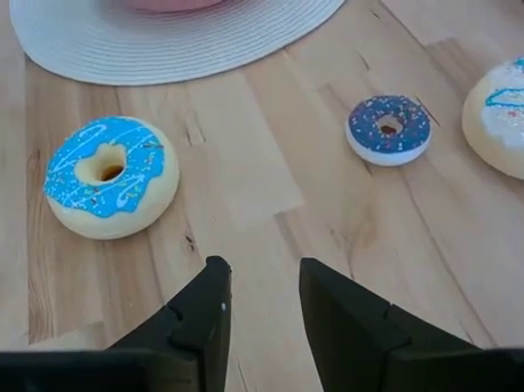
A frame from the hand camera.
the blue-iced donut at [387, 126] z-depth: 22.6cm
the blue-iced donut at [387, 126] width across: 4.7cm
